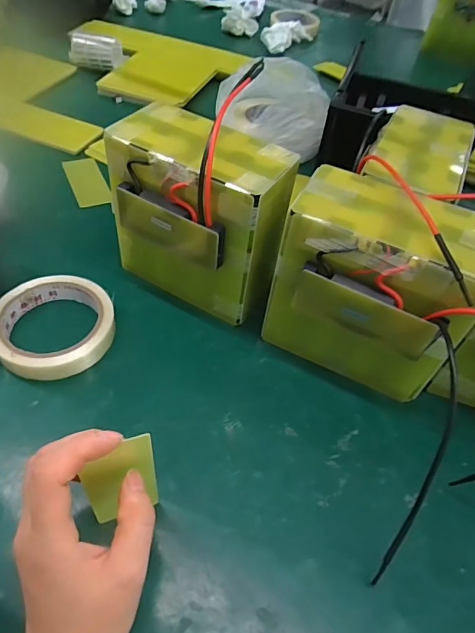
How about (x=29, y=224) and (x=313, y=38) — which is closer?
(x=29, y=224)

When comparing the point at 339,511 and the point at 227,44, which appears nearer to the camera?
the point at 339,511

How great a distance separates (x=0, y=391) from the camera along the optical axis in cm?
34.4

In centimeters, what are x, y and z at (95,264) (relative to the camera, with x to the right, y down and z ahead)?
(-14.4, -5.2, 44.3)

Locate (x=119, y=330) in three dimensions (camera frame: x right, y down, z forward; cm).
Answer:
(-10.7, 1.3, 39.5)

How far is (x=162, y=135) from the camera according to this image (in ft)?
1.106

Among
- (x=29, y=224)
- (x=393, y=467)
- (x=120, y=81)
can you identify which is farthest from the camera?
(x=120, y=81)

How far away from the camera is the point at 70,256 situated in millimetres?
446

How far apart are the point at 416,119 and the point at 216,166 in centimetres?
20.2

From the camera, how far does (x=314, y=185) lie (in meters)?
0.312

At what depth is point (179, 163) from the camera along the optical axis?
1.039ft

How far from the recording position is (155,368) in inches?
14.56

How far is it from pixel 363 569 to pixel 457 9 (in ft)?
3.080

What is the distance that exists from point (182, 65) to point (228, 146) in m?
0.499

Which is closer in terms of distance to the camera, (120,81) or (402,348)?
(402,348)

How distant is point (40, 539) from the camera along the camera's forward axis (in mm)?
200

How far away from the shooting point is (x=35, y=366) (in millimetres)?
347

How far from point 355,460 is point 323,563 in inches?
3.04

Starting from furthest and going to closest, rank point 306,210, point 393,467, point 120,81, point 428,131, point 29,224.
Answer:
1. point 120,81
2. point 29,224
3. point 428,131
4. point 393,467
5. point 306,210

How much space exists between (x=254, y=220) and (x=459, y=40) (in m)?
0.790

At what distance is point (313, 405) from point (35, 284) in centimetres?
26.6

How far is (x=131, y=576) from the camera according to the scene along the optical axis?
21.5 cm

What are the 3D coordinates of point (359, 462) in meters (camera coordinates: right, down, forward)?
(0.092, 0.111, 0.331)
